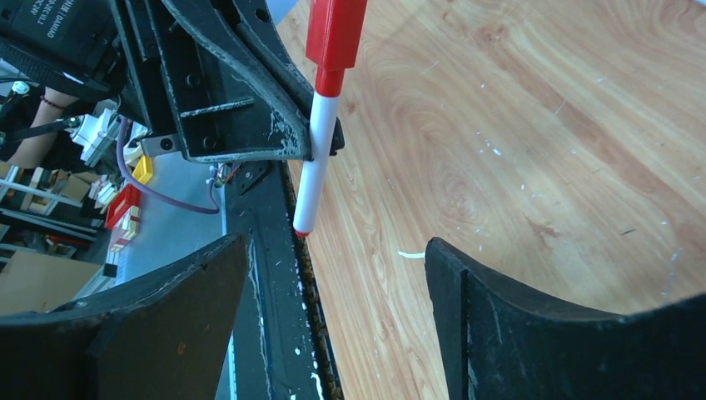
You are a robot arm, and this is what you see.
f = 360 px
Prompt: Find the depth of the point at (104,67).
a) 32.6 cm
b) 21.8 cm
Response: b

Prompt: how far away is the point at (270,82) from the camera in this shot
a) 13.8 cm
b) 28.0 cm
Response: a

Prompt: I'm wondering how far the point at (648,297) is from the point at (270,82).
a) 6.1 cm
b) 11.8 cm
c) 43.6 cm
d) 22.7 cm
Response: d

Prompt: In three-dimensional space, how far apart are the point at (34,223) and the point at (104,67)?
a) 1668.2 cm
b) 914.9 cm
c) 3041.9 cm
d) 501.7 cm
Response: d

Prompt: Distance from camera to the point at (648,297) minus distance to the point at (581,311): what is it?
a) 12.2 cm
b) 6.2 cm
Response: a

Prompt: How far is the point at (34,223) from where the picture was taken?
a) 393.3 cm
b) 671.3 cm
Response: a

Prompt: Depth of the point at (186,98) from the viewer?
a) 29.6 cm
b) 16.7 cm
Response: b

